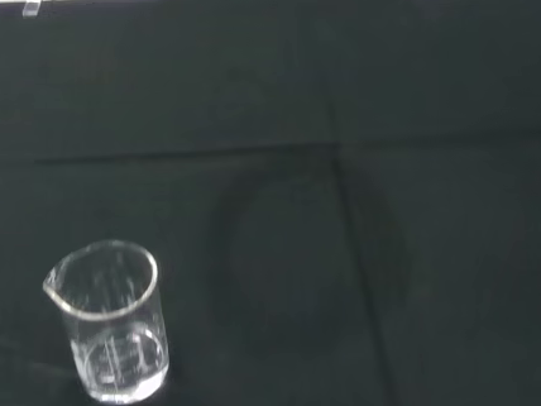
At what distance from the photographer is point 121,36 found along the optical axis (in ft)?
3.100

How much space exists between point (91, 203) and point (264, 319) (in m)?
0.214

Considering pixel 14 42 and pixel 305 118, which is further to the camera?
pixel 14 42

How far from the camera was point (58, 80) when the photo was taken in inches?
34.33

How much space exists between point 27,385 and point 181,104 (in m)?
0.367

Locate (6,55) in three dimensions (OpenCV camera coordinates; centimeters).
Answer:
(-30.8, -17.4, 91.4)

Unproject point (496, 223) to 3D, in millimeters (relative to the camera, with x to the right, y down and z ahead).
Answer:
(200, 18, 684)

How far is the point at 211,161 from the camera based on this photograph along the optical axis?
0.758 meters

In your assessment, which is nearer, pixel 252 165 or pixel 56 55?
pixel 252 165

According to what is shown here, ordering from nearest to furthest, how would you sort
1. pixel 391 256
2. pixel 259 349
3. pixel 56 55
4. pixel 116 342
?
pixel 116 342 → pixel 259 349 → pixel 391 256 → pixel 56 55

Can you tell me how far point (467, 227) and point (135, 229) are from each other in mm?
294

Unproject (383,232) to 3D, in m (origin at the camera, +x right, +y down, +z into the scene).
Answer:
(0.100, 0.026, 0.678)

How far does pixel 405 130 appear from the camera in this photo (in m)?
0.789

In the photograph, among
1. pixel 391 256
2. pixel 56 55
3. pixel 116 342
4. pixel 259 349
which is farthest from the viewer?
pixel 56 55

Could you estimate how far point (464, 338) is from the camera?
589mm

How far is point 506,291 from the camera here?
2.048 ft

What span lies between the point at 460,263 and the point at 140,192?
11.71 inches

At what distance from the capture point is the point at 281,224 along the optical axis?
688 mm

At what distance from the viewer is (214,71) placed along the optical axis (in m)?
0.882

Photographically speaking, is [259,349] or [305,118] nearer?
[259,349]

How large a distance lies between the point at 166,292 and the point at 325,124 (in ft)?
0.889

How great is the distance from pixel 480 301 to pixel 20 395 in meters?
0.356

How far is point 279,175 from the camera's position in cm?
74.1
